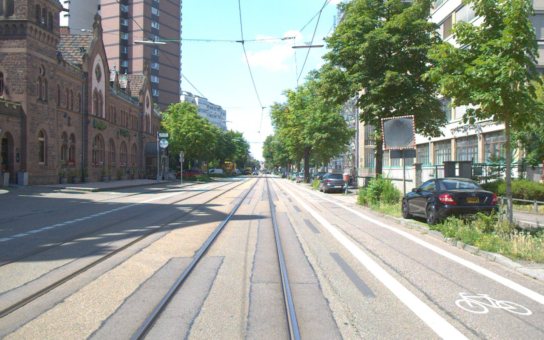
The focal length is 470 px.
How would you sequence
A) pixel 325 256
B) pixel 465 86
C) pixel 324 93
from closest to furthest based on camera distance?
pixel 325 256 < pixel 465 86 < pixel 324 93

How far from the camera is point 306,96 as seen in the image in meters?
48.7

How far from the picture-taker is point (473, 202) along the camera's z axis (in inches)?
486

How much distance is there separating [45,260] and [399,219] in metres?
10.6

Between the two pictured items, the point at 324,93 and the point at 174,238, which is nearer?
the point at 174,238

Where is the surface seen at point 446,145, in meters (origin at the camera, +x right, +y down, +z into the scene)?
(17.78, -2.35, 47.66)

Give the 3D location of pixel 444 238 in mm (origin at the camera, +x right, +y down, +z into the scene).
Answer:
(4098, 1542, 11162)

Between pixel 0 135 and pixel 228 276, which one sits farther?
pixel 0 135

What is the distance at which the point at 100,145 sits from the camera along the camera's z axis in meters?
42.1

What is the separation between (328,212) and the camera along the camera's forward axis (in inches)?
686

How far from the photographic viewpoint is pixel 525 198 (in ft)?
64.1

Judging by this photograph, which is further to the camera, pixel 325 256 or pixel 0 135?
pixel 0 135

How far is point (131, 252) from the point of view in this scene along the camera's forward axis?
8621mm

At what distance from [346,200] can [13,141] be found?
2022 centimetres

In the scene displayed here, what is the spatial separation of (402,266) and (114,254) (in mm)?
4980

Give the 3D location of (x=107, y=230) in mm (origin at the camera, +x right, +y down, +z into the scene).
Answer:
(-4050, 1423, 11668)

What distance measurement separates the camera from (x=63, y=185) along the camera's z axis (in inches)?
1198

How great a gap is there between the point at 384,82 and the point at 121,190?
20144 mm

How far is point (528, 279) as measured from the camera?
716 centimetres

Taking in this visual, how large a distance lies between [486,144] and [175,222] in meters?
33.6

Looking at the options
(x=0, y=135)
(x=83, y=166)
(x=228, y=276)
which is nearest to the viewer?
(x=228, y=276)

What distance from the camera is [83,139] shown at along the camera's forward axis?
38341mm

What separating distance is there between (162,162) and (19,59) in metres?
27.3
